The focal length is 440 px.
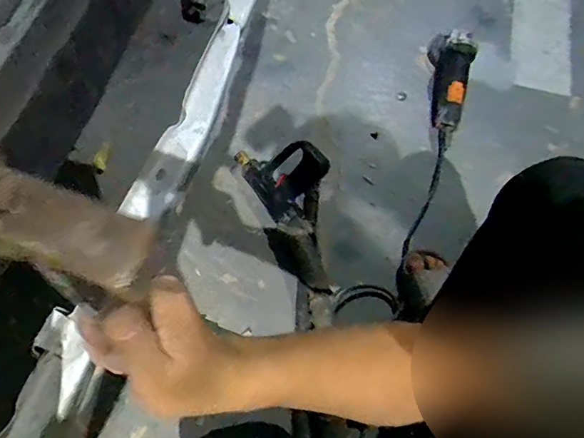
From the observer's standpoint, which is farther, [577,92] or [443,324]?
[577,92]

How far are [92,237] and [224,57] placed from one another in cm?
31.6

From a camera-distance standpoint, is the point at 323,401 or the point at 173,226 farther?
the point at 173,226

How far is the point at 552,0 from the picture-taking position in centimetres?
88.7

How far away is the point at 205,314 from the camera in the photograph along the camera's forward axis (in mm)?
768

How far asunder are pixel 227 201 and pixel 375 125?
364 mm

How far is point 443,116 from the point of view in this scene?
2.994 feet

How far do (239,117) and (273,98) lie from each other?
0.090m

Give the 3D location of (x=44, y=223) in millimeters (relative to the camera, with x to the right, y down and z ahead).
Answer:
(-70, 1, 120)

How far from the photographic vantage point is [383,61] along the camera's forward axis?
97.9 cm

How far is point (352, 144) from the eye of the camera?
928 mm

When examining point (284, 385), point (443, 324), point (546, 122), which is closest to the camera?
point (284, 385)

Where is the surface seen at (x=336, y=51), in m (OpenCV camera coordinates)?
(0.098, -0.377, 0.990)

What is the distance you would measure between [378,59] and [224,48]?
66.9cm

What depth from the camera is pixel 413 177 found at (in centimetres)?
92.7

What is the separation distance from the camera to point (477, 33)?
1.064 meters

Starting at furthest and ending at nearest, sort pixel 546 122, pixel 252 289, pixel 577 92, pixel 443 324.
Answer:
pixel 577 92 → pixel 546 122 → pixel 252 289 → pixel 443 324

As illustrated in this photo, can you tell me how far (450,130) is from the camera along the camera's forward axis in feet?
3.029

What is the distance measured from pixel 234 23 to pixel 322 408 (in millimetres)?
343

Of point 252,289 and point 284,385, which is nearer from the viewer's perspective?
point 284,385

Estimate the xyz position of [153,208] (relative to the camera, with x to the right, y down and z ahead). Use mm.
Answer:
(-112, -8, 348)

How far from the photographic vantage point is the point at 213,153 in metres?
0.879

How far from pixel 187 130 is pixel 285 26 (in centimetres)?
73.7
